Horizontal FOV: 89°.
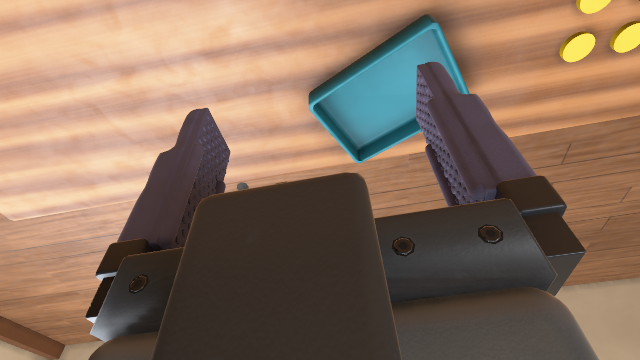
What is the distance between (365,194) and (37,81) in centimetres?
44.3

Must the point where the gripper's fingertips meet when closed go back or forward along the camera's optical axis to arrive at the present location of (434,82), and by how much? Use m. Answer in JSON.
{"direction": "back", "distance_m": 0.028}

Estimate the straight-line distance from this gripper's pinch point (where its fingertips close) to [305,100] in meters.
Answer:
0.232

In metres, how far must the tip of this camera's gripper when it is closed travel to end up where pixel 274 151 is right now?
0.282

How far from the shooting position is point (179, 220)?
0.106 metres

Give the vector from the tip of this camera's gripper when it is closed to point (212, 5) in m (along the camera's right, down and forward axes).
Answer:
(-0.098, -0.131, 0.148)

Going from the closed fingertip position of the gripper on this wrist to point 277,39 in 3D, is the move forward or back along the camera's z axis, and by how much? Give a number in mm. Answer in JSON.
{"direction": "forward", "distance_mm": 173}

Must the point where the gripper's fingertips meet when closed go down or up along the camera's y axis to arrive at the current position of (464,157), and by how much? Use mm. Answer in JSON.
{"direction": "down", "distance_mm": 26}

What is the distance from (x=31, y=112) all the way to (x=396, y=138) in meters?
0.428

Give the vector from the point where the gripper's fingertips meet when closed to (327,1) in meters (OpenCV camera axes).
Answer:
(0.010, -0.135, 0.150)

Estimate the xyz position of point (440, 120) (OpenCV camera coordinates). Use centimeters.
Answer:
(4.1, -2.0, 11.2)

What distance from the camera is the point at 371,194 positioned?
65.56 inches

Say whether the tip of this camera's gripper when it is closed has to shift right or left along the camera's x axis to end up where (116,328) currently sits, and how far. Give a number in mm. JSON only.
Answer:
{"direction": "left", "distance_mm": 40}

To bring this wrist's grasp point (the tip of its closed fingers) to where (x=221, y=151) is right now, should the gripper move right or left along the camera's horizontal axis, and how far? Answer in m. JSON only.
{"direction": "left", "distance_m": 0.045}

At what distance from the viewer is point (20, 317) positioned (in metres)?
2.530

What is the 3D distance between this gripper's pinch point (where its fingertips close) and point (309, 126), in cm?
25.2

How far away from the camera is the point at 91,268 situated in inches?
81.34

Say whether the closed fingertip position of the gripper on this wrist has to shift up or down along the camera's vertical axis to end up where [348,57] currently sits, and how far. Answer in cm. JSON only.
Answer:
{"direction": "up", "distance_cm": 9.7}

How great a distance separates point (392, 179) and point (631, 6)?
1.287 metres

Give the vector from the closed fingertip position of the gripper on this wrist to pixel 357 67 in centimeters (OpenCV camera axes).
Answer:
(4.1, -8.3, 17.7)
